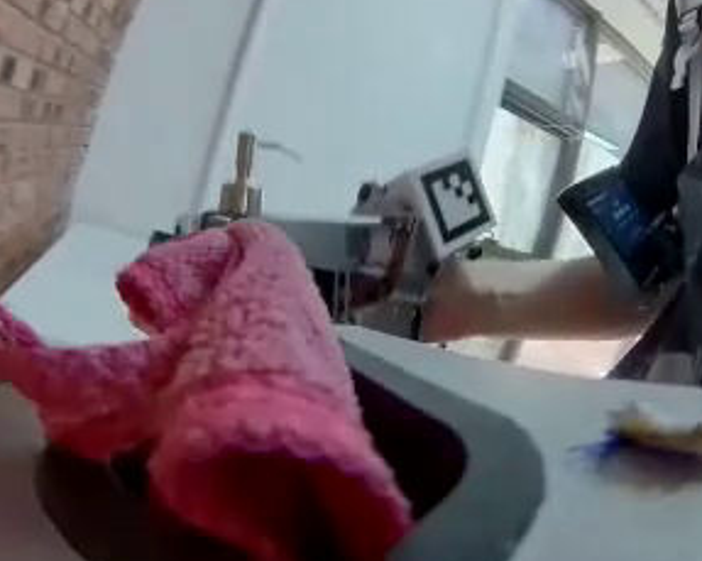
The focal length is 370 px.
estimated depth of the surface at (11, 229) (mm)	627
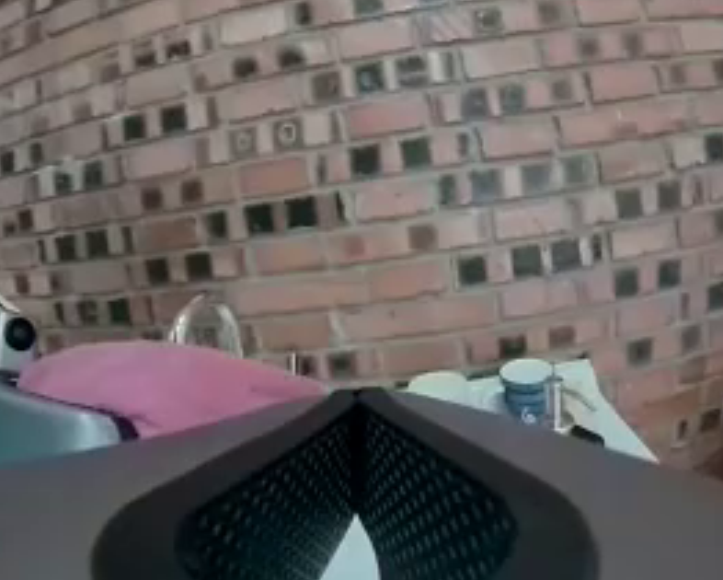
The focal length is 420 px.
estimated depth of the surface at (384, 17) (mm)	539
